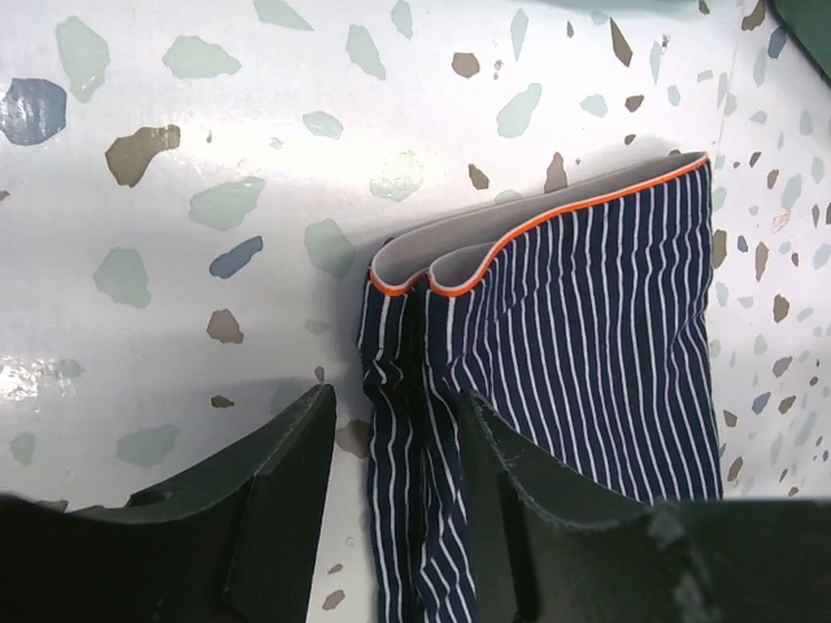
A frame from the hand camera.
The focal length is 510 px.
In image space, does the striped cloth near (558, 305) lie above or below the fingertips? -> above
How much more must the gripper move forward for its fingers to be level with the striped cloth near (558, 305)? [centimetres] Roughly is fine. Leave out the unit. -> 4
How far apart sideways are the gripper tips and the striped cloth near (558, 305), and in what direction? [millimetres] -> 58 right
